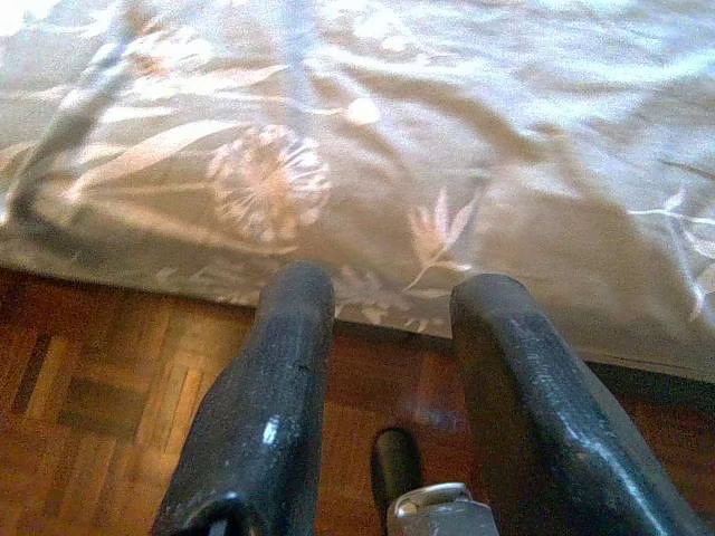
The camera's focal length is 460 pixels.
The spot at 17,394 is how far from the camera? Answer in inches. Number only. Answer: 28.0
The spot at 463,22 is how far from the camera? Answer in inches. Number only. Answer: 12.4
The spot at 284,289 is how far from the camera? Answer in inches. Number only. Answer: 3.3
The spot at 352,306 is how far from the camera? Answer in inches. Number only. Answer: 15.2
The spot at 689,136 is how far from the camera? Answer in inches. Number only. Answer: 11.5
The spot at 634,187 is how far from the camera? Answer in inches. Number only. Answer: 11.3
